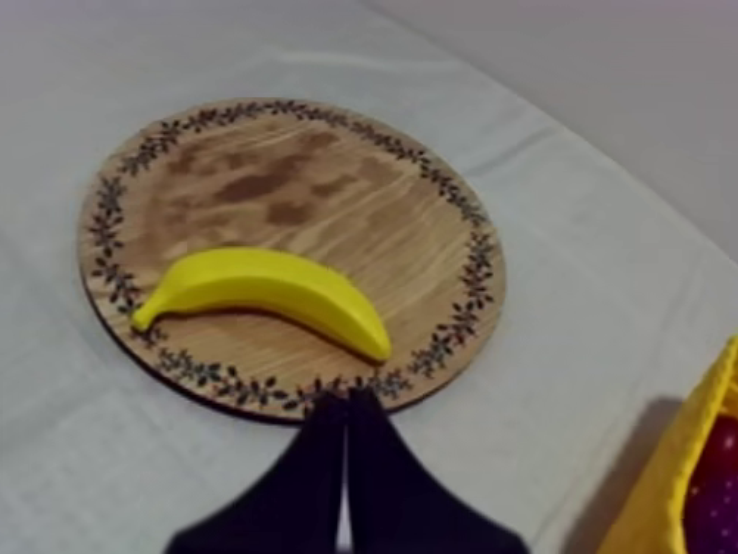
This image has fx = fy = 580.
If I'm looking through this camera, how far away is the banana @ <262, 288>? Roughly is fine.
about 13 inches

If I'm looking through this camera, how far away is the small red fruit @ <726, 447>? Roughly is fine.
about 13 inches

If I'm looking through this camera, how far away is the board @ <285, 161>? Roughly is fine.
about 18 inches

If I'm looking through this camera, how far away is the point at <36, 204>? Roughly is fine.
about 14 inches

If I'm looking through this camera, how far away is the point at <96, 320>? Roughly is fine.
about 12 inches

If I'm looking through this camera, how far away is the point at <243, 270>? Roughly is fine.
about 13 inches

